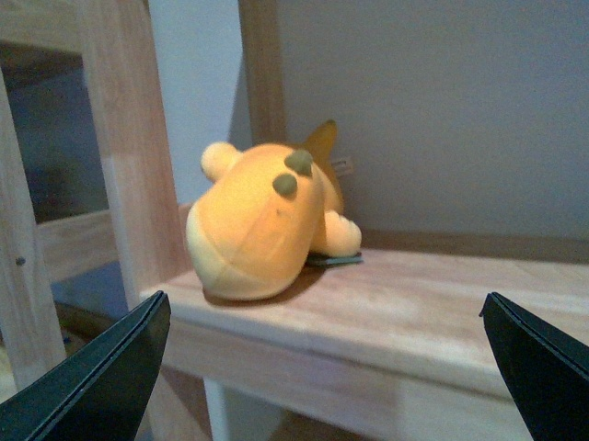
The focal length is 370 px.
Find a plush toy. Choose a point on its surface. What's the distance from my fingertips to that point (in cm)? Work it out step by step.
Where the fingertips would meet: pixel (323, 306), depth ≈ 10.0 cm
Plush toy: pixel (271, 210), depth ≈ 26.6 cm
Forward = object depth - fingertip depth = 26.6 - 10.0 = 16.6 cm
Right of the fingertips ≈ -2.5 cm
Down from the fingertips ≈ -3.2 cm
Total distance = √(forward² + right² + down²) = √(16.6² + (-2.5)² + (-3.2)²) = 17.1 cm
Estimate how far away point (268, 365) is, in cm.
27.1
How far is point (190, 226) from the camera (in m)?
0.28
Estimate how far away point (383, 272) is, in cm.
33.6
